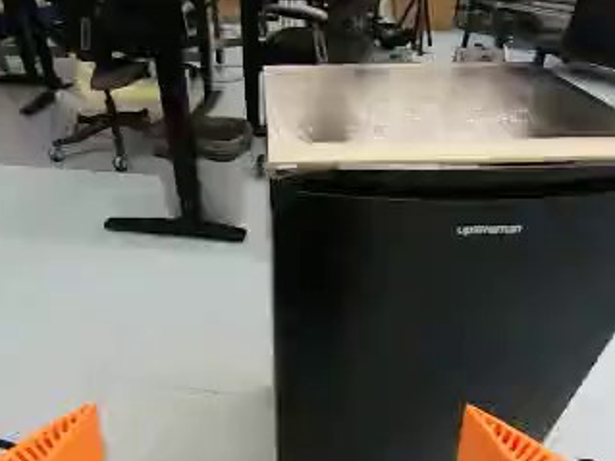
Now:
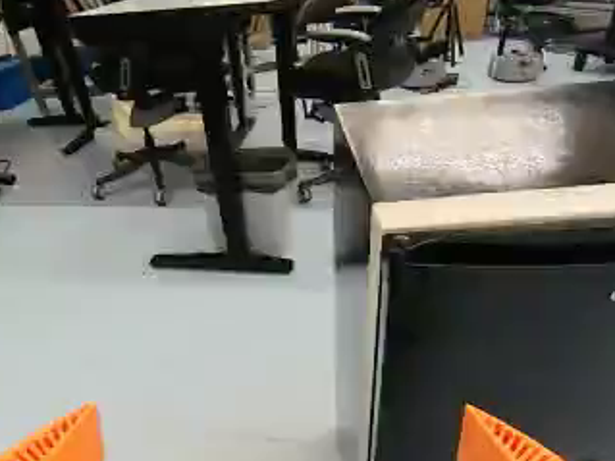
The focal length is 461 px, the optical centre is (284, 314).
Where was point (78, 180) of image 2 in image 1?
[35, 140]
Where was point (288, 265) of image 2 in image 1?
[241, 234]
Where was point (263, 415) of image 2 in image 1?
[203, 369]
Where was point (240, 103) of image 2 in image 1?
[206, 75]
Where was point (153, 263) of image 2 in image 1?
[107, 226]
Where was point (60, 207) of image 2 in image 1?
[15, 166]
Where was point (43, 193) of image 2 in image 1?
out of view
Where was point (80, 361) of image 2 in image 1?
[27, 314]
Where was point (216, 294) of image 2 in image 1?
[168, 257]
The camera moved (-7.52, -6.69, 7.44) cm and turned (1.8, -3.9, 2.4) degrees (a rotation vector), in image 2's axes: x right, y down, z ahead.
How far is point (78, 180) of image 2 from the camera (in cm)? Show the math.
In image 1: (35, 140)
Lens distortion: small
With the camera's turn undone = (35, 140) rotated by (-1.8, 3.9, -2.4) degrees = (70, 171)
Parallax in y = 171 - 180 = -9 px, too small to triangulate
Depth ≈ 266.6 cm
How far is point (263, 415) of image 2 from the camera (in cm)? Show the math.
In image 1: (203, 369)
Lens distortion: small
With the camera's turn undone = (203, 369) rotated by (-1.8, 3.9, -2.4) degrees = (237, 386)
Parallax in y = 386 - 415 = -29 px
Pixels from centre = 386 - 314 = 72 px
Depth = (focal length · move down - pixels from centre · move ahead) / parallax = (461 · (-6.69) - 72 · 7.44) / (-29) = (-3084.09 - 535.68) / (-29) = -3619.77 / (-29) = 124.8 cm
